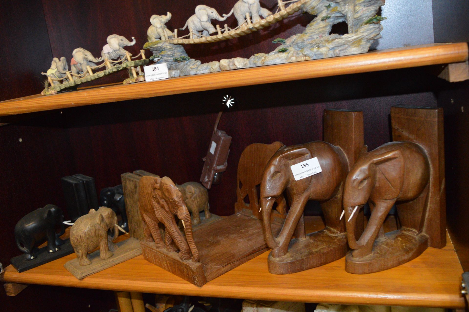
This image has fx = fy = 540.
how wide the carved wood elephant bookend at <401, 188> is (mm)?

140 mm.

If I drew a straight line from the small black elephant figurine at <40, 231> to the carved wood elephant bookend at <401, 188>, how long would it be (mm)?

571 mm.

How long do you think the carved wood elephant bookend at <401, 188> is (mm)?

235 mm.

